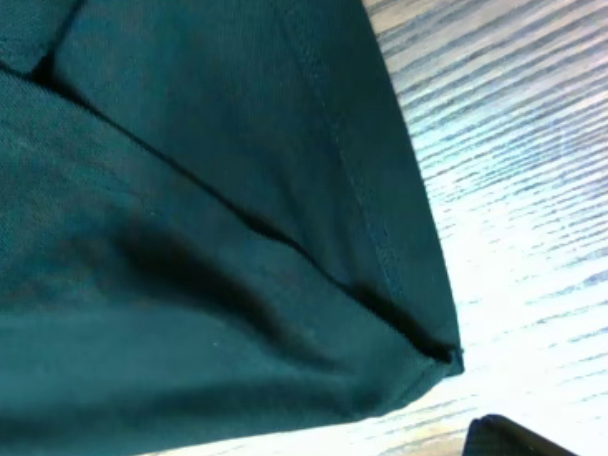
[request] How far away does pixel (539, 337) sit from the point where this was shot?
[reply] 201 mm
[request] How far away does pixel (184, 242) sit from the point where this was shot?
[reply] 176 mm
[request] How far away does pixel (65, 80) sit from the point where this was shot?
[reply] 148 mm
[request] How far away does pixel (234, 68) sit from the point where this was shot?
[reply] 147 mm
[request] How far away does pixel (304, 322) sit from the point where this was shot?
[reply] 192 mm
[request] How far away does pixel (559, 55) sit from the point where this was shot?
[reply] 151 mm
